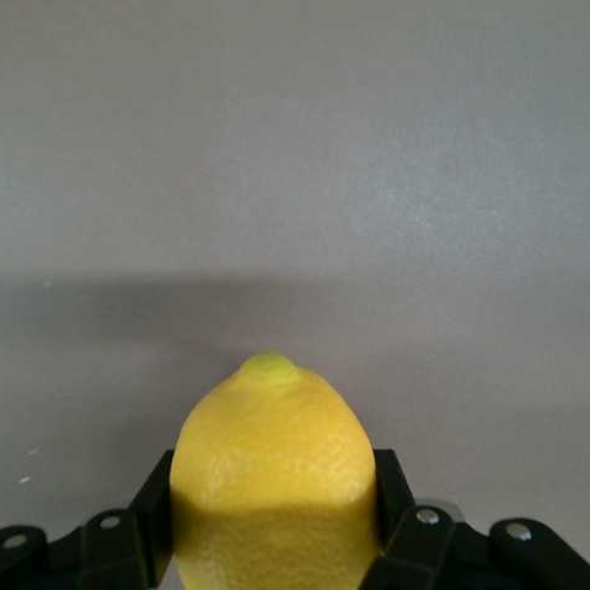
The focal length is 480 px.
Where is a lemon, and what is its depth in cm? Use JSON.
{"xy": [274, 476], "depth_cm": 12.1}
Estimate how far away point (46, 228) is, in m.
0.215
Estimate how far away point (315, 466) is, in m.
0.124
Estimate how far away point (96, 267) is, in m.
0.217
